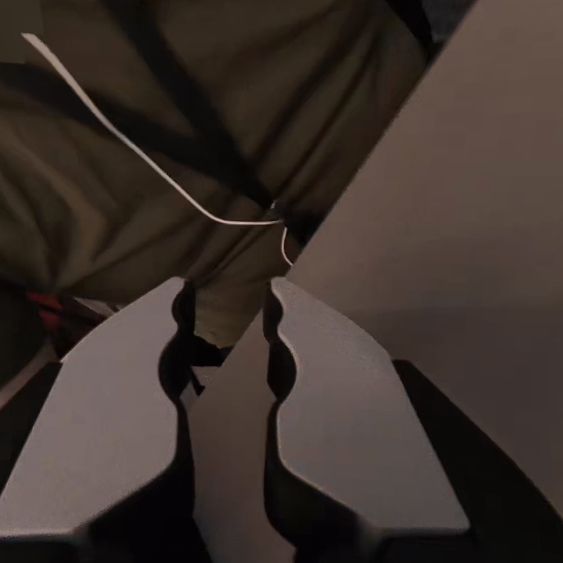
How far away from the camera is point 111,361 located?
9.1 cm

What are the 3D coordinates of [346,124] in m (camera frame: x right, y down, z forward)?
(0.040, -0.104, 0.318)

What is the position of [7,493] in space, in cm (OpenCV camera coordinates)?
(-4.2, 3.2, 6.2)

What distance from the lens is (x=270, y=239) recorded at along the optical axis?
12.97 inches

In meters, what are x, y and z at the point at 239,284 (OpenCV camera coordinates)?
(-0.036, 0.004, 0.350)

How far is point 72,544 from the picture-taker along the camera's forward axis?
57 mm

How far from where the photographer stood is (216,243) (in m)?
0.32

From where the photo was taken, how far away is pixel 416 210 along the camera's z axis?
0.23 meters

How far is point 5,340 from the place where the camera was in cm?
25.1

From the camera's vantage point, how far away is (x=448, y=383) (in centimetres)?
19.5

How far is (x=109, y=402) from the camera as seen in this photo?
3.15 inches

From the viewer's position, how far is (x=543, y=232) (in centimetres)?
19.4
